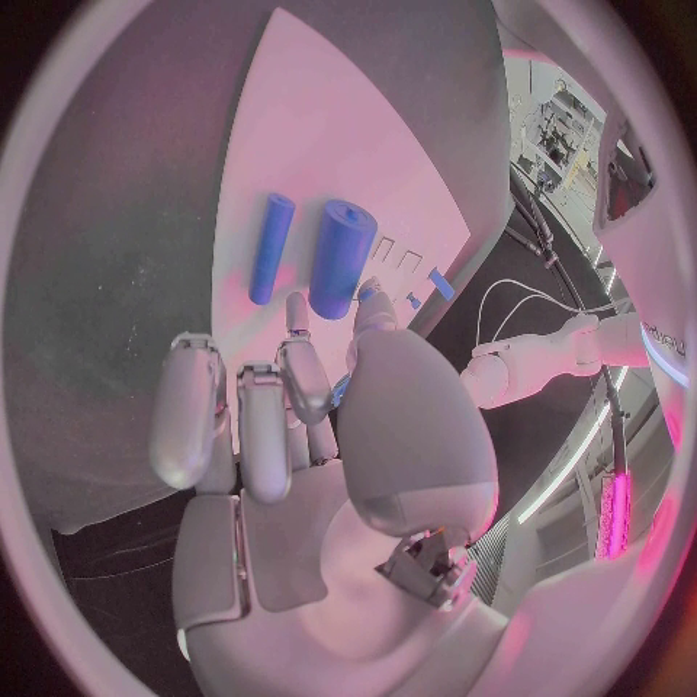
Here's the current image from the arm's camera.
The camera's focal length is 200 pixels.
Question: Between the spot at (276,204) and the spot at (346,273), which is nearer the lens? Answer in a sentence.
Answer: The spot at (276,204) is closer.

Question: From the camera's point of view, which is nearer: the spot at (212,285) or the spot at (501,231)? Tell me briefly.
Answer: the spot at (212,285)

Question: Judging from the image, how far is the thick blue cylinder near (341,257) from the spot at (346,273)? Tell me briefly.
Answer: Just about 1cm.

